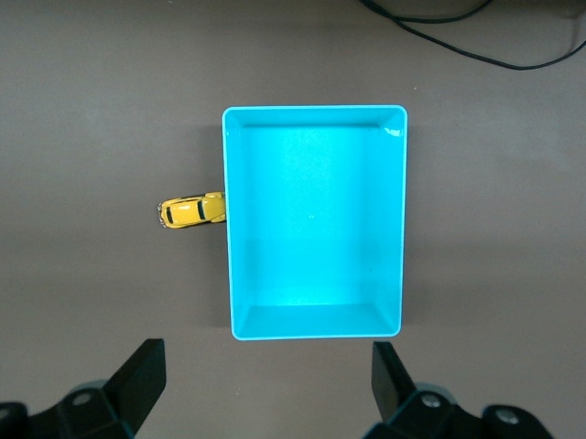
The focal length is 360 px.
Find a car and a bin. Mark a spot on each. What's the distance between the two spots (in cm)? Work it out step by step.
Car: pixel (190, 211), depth ≈ 53.4 cm
Bin: pixel (311, 273), depth ≈ 57.9 cm
Difference across the image ≈ 21.0 cm
Depth difference = 57.9 - 53.4 = 4.5 cm
Total distance = sqrt(difference across the image^2 + depth difference^2) = sqrt(21.0^2 + 4.5^2) = 21.5 cm
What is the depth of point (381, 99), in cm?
54.3
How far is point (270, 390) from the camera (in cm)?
61.3
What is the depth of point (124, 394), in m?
0.11
